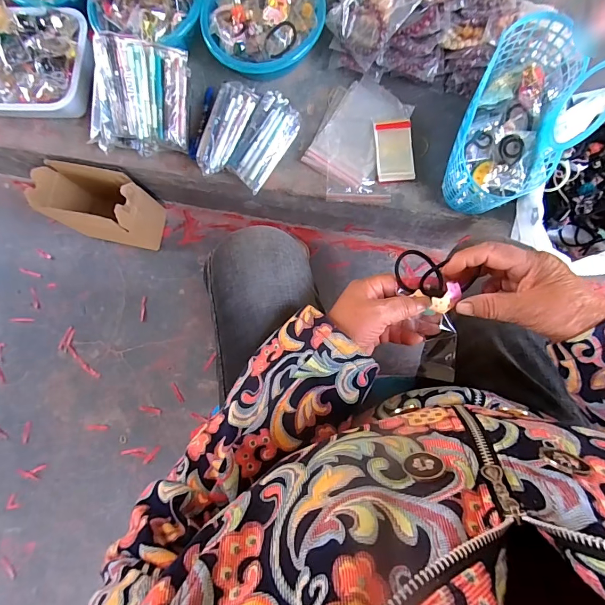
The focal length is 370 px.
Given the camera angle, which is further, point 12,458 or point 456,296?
point 12,458

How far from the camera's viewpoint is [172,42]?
0.71 m

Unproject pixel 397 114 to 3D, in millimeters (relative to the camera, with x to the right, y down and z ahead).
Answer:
(178, -354, 698)

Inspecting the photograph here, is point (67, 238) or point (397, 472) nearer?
point (397, 472)

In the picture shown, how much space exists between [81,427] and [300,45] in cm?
95.4

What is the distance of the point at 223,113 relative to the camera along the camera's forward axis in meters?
0.67

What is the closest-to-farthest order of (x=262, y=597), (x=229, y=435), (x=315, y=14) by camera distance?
(x=262, y=597), (x=229, y=435), (x=315, y=14)

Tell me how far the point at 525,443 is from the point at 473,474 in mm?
42

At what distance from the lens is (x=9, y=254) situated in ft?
3.06

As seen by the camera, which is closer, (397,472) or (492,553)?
(492,553)

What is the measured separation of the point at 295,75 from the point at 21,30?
52.9 centimetres

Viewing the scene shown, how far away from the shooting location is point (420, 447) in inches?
9.34

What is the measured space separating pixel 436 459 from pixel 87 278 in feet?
3.05

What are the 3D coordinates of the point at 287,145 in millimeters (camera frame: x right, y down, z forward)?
(-28, -291, 687)

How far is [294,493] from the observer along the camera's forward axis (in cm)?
22.4

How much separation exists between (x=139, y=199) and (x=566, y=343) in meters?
0.78

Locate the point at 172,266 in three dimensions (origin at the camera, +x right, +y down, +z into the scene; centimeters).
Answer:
(-31.9, -9.0, 90.9)

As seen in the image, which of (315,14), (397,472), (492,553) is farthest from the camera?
(315,14)

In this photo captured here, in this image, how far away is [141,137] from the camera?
657 mm

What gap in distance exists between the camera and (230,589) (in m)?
0.19

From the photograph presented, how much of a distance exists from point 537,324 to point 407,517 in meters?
0.19

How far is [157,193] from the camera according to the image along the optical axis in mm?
866

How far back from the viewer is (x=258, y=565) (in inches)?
7.75
